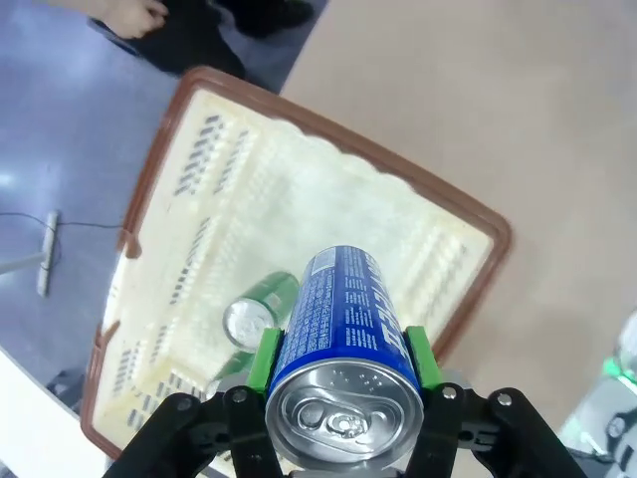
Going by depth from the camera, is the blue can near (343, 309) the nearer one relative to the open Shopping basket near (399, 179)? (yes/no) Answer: Yes.
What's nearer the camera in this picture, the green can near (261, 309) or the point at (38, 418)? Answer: The green can near (261, 309), by the look of it.
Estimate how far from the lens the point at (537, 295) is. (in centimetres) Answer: The depth is 41 centimetres.
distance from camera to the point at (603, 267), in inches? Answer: It's roughly 15 inches from the lens.
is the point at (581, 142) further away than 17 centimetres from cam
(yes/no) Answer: Yes.
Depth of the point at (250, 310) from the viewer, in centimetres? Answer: It's 32 centimetres away.
